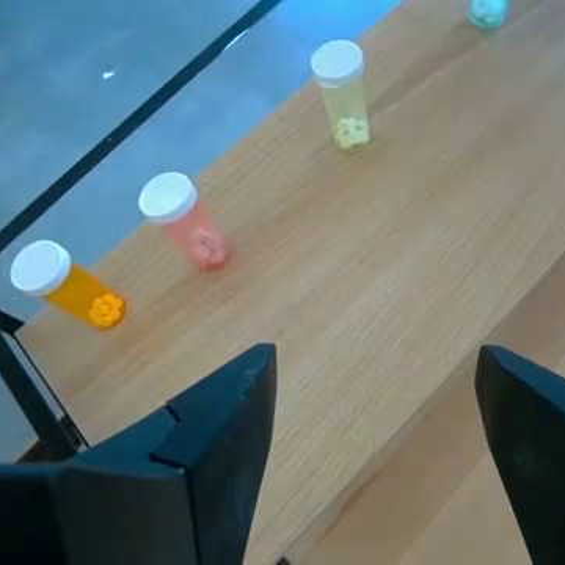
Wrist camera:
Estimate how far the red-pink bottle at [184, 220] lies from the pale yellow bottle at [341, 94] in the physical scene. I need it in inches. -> ~4.2 in.
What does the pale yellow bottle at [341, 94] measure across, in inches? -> ~0.9 in.
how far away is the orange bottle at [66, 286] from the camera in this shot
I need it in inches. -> ~9.7 in.
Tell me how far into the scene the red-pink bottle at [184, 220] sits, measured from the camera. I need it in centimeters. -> ~24.5 cm.
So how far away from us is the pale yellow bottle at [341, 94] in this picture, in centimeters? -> ~26.8 cm.
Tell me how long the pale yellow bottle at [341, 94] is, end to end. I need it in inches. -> ~2.4 in.
